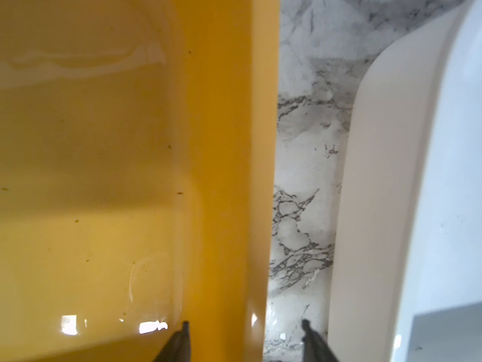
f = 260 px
**Question:** How far sideways, vertically and forward or back is the yellow box seen at column 23, row 161 from the tool tip? A rough figure will do.
**Answer:** left 10 cm, up 5 cm, forward 5 cm

